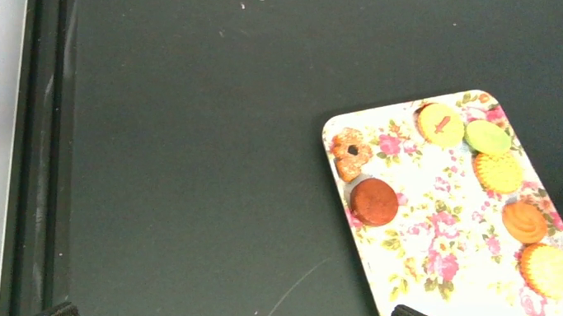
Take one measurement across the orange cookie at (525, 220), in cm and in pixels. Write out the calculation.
Actual size ~ 3.6 cm
Edges: (511, 234), (537, 209)
Size in the image = sqrt((537 - 511)**2 + (234 - 209)**2) = 36 px
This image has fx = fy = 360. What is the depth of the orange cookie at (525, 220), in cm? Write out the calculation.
Distance from the camera = focal length * actual size / size in the image = 360 * 3.6 / 36 = 36.0 cm
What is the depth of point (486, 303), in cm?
32.6
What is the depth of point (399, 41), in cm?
43.0
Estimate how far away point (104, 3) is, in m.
0.407
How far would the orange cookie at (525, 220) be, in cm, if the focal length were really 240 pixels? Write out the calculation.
Distance from the camera = focal length * actual size / size in the image = 240 * 3.6 / 36 = 24.0 cm
